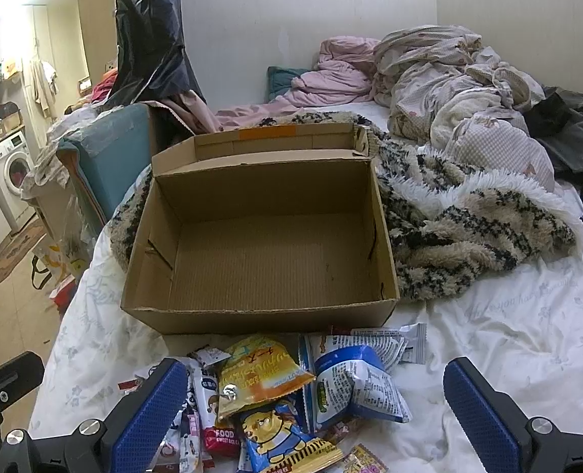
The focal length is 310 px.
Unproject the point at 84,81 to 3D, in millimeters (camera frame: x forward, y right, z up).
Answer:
(2771, -2454, 1904)

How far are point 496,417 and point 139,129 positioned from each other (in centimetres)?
103.1

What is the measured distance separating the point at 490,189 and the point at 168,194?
453mm

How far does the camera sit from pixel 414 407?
9.77 inches

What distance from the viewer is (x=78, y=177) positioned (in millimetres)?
569

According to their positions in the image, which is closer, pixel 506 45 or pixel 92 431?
pixel 92 431

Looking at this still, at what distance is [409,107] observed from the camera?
839 millimetres

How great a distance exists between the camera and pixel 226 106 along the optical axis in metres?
1.666

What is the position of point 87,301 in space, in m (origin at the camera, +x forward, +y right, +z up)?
(0.420, -0.332, -0.093)

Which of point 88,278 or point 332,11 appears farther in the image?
point 332,11

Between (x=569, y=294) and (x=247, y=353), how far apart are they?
429 mm

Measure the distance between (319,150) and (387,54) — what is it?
3.586 feet

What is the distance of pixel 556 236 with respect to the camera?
350mm

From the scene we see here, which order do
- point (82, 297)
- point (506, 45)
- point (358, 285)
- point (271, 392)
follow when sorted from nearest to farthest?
point (271, 392), point (358, 285), point (82, 297), point (506, 45)

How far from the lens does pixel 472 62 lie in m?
0.947

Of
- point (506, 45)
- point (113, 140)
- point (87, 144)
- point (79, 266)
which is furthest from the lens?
point (506, 45)

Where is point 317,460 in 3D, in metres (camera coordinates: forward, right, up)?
(0.199, 0.018, -0.174)

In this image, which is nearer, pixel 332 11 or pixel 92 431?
pixel 92 431

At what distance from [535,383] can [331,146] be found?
0.468 metres

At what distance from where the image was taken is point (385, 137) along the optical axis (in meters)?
0.641

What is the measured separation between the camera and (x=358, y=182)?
1.291 ft

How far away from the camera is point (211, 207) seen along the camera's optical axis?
0.434 metres

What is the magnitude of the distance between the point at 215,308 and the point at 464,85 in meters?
0.837
